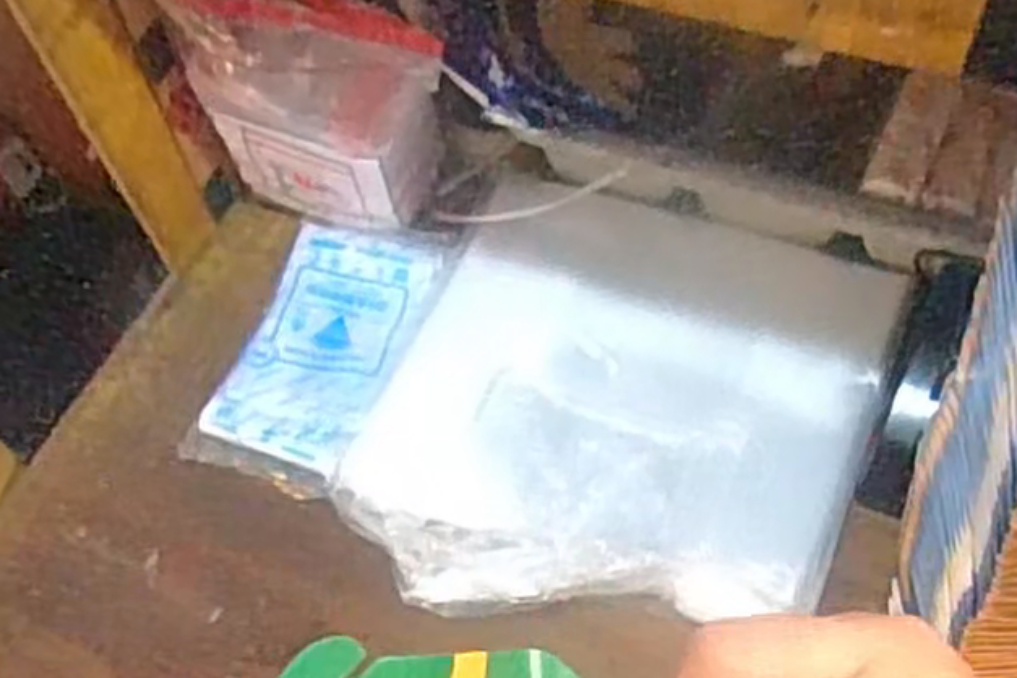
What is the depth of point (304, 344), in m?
0.780
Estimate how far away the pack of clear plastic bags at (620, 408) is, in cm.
76.0
